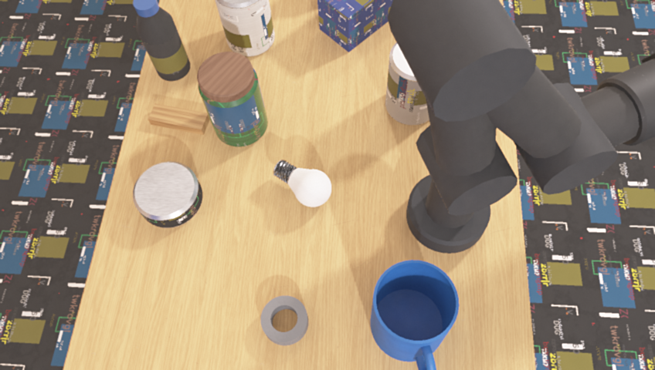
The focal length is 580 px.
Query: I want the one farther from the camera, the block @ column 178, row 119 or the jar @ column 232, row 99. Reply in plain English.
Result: Ranking the block @ column 178, row 119 and the jar @ column 232, row 99 by depth, the farther comes out as the block.
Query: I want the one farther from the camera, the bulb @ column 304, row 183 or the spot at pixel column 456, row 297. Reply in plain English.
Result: Ranking the bulb @ column 304, row 183 and the spot at pixel column 456, row 297 by depth, the farther comes out as the bulb @ column 304, row 183.
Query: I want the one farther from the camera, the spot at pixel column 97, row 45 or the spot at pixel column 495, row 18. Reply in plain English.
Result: Ranking the spot at pixel column 97, row 45 and the spot at pixel column 495, row 18 by depth, the farther comes out as the spot at pixel column 97, row 45.
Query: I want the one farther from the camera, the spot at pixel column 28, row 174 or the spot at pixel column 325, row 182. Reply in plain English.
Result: Ranking the spot at pixel column 28, row 174 and the spot at pixel column 325, row 182 by depth, the farther comes out as the spot at pixel column 28, row 174.
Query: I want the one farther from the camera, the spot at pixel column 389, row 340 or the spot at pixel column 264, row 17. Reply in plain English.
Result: Ranking the spot at pixel column 389, row 340 and the spot at pixel column 264, row 17 by depth, the farther comes out as the spot at pixel column 264, row 17.
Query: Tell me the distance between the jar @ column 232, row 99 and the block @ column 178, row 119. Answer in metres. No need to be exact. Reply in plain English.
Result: Measured in 3D, the distance from the jar @ column 232, row 99 to the block @ column 178, row 119 is 0.14 m.
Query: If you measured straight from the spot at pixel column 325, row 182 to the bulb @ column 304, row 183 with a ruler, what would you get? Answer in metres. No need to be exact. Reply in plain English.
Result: The segment joining the spot at pixel column 325, row 182 and the bulb @ column 304, row 183 has a length of 0.03 m.
